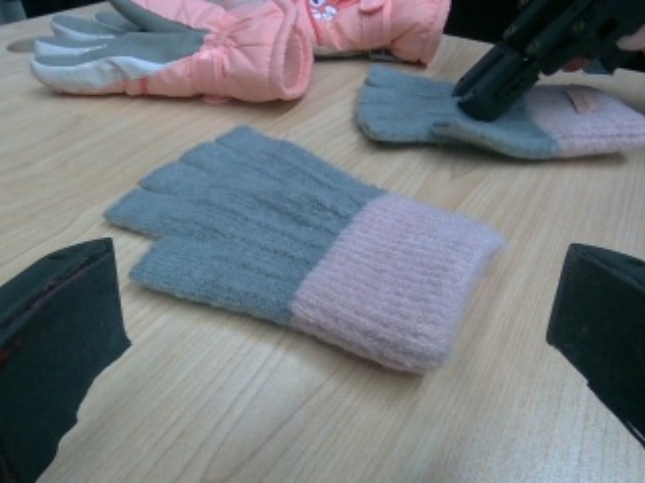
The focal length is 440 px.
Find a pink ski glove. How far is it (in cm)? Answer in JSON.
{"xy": [210, 49], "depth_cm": 27.9}
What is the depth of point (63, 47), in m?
0.32
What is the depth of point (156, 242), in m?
0.18
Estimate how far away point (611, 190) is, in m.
0.23
